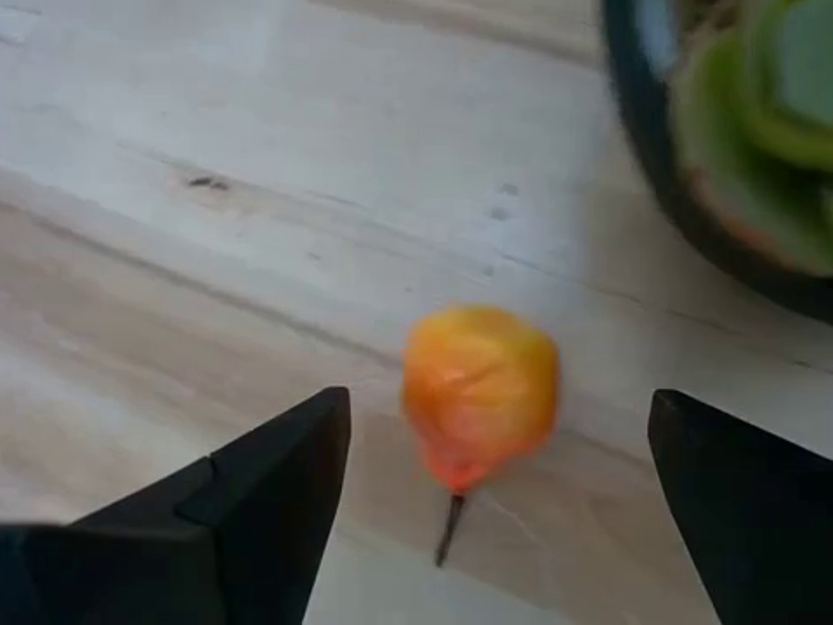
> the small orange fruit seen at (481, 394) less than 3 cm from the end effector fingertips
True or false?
true
